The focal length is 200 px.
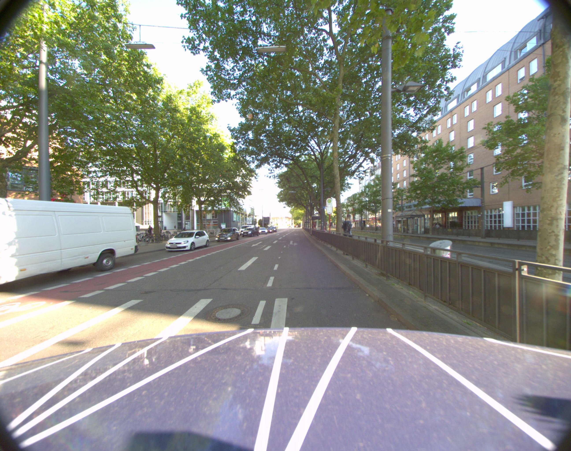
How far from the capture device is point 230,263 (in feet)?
31.1

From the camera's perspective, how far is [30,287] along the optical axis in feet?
20.5

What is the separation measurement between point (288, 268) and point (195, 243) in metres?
9.78

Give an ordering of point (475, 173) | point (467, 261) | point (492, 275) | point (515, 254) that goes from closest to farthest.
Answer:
point (492, 275), point (467, 261), point (515, 254), point (475, 173)

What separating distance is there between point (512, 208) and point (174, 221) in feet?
271

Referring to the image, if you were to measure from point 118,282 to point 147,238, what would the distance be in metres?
14.8

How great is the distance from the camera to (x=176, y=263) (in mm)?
9748

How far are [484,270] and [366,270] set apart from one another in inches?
155

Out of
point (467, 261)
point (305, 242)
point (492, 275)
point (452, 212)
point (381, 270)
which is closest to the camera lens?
point (492, 275)

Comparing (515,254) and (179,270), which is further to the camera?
(515,254)

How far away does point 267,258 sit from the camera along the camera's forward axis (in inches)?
408

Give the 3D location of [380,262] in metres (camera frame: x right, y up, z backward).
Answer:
(2.43, -0.90, -5.17)

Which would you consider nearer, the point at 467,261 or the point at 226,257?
the point at 467,261

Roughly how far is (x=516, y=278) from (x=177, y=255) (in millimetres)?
14368

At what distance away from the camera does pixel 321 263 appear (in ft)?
28.8

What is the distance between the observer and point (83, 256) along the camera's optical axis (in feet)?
22.6

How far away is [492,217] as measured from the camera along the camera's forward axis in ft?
97.6

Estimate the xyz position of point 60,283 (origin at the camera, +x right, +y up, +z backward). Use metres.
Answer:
(-7.49, -1.85, -6.66)

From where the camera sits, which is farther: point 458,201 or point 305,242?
point 458,201

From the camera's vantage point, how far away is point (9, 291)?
593 cm

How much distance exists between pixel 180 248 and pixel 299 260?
8641 millimetres

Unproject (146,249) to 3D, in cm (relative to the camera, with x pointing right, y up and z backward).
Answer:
(-1065, -167, -1527)

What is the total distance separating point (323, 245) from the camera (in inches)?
567
